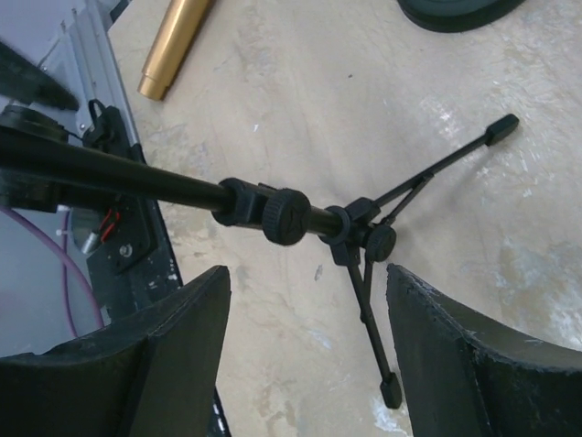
(1) To lose sight of the gold microphone as quickly as possible by panning, which way should the camera go, left or right? Return JSON.
Solution: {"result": "right"}
(2) To slide the gold microphone toward the centre of the photo, which side of it should you push on, right or left? Return JSON.
Solution: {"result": "left"}
